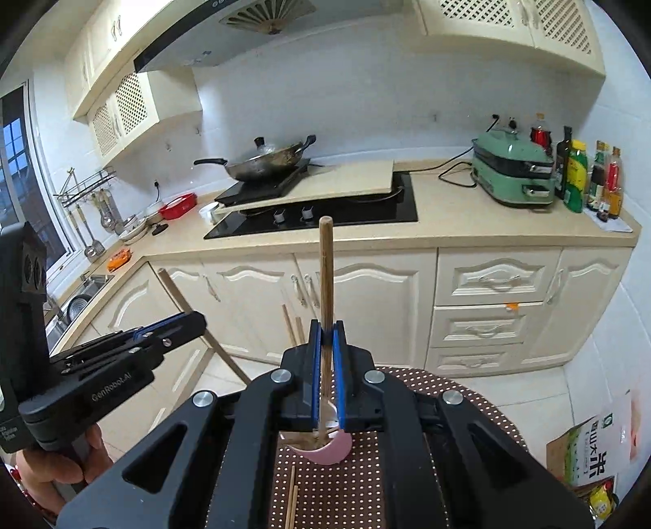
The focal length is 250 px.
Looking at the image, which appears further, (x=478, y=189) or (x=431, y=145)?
(x=431, y=145)

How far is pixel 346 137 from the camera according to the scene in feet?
3.285

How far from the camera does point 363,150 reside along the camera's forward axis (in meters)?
1.017

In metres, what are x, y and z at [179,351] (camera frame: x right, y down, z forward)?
(-0.787, 0.466, 1.145)

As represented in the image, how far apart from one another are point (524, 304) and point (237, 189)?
1070mm

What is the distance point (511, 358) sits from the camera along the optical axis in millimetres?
775

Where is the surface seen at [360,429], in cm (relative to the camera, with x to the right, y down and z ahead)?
(1.1, 5.0, 6.5)

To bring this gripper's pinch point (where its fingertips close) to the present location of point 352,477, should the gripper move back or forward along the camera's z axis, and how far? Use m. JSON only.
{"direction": "forward", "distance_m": 0.136}

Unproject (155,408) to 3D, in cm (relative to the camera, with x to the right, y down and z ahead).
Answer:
(-86.8, 73.6, 91.5)

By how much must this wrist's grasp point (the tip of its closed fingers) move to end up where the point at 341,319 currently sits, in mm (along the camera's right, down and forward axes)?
(58, 147, 720)

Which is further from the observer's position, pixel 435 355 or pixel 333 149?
pixel 333 149

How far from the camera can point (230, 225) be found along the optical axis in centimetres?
90.6

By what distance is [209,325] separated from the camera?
1.167 meters

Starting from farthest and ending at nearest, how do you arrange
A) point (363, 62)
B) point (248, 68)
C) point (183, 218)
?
point (183, 218) → point (248, 68) → point (363, 62)

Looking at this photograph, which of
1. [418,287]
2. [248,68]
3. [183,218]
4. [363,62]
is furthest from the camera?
[183,218]

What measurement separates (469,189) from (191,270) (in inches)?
42.74

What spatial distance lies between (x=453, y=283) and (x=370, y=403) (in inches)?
26.27

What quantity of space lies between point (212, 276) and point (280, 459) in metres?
0.742

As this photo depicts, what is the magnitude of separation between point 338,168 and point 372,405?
0.965 meters

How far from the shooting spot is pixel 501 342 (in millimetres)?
730

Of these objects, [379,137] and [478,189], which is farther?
[379,137]

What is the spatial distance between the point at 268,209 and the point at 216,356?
100.6 cm

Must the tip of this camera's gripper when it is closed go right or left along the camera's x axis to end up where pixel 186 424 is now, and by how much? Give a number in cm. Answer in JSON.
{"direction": "left", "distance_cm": 3.9}

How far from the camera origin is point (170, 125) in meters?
1.004

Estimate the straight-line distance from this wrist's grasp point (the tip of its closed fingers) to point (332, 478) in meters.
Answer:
0.311

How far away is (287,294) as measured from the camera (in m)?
0.841

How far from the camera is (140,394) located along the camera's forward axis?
0.848 m
